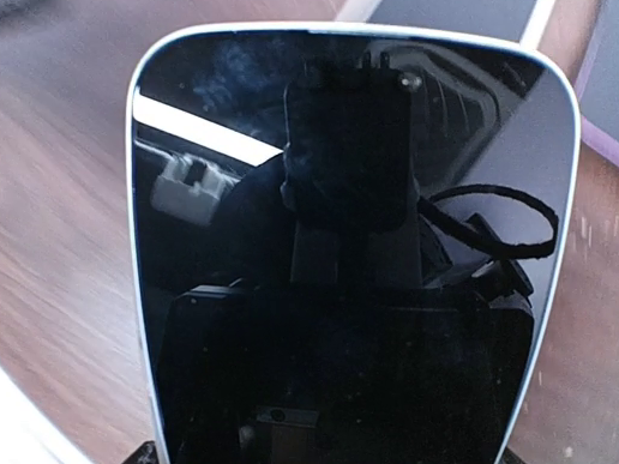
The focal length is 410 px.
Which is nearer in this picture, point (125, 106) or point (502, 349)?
point (502, 349)

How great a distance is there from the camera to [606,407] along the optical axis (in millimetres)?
125

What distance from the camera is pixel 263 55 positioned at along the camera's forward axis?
0.063 metres

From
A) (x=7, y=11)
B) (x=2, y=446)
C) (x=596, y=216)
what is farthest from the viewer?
(x=2, y=446)

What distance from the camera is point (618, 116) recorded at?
135mm

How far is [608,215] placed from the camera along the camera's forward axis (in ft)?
0.457

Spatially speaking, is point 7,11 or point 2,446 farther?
point 2,446

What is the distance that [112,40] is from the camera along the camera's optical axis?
0.650 ft

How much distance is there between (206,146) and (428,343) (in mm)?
53

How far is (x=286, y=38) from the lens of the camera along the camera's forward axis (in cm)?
6.3

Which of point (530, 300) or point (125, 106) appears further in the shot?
point (125, 106)

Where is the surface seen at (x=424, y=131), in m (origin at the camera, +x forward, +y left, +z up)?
(0.064, -0.019, 0.017)

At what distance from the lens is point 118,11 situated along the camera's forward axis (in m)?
0.202

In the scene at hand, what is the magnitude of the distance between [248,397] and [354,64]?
0.213ft

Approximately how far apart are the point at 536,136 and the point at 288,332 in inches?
2.23

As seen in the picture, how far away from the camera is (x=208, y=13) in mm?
189

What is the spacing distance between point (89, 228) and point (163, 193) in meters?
0.134

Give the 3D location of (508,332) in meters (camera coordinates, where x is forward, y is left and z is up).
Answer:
(0.069, -0.038, -0.019)

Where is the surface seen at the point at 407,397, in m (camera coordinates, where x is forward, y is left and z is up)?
(0.073, -0.019, -0.032)

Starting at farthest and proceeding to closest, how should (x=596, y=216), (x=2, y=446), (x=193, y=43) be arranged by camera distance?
(x=2, y=446) → (x=596, y=216) → (x=193, y=43)

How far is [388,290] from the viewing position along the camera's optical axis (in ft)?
0.231

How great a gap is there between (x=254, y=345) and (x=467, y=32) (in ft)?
0.521

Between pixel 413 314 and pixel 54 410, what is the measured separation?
19.0cm
